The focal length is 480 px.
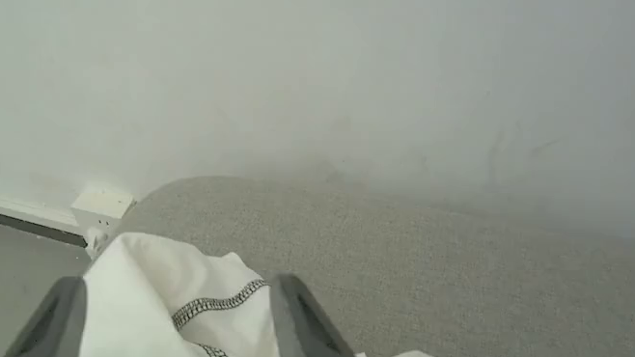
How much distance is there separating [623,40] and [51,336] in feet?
1.422

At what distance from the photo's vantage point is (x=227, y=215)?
43.1cm

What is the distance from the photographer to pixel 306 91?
50.0cm

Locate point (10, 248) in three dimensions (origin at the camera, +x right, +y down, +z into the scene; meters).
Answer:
(-0.547, 0.123, 0.758)

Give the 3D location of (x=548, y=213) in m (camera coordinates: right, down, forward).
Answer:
(0.214, 0.036, 0.516)

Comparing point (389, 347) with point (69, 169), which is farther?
point (69, 169)

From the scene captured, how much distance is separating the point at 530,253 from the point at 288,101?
0.843ft

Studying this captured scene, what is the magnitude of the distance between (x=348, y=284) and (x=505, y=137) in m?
0.210

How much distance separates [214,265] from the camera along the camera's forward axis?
10.70 inches

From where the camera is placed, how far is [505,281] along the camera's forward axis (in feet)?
1.265

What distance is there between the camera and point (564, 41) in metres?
0.411

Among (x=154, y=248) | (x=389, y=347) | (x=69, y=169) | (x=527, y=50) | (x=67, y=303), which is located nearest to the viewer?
(x=67, y=303)

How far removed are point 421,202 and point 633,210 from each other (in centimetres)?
17.7

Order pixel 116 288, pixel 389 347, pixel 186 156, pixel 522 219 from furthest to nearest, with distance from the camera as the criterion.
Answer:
pixel 186 156 > pixel 522 219 > pixel 389 347 > pixel 116 288

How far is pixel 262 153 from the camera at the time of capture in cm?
57.2

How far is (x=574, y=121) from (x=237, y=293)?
327 millimetres

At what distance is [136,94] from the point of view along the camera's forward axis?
0.567m

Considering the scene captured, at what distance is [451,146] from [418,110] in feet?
0.159

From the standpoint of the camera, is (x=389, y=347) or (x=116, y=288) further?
(x=389, y=347)

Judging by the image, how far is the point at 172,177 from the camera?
0.646 metres

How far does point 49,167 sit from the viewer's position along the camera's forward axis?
2.329ft

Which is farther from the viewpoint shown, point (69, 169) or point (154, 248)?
point (69, 169)

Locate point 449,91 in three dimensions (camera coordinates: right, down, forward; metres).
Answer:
(0.110, -0.074, 0.461)
